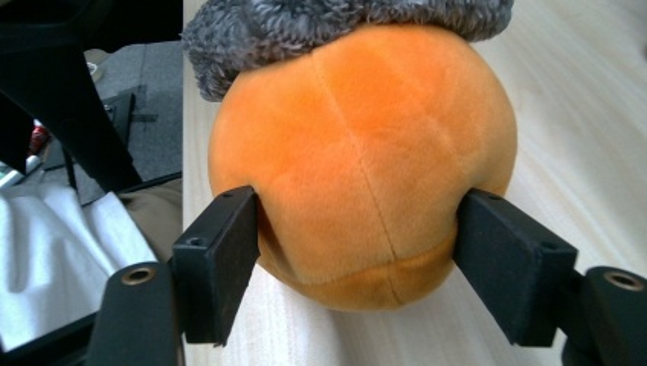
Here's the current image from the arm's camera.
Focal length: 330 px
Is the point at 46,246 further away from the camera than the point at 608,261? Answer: yes
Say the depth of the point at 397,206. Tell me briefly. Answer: Its depth is about 83 mm.
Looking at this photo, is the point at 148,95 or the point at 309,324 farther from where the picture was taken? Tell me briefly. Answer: The point at 148,95 is more distant.
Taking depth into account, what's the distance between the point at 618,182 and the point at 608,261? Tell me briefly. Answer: Close to 52 mm.
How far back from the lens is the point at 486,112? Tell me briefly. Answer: 88 mm from the camera.
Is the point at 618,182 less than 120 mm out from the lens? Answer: no
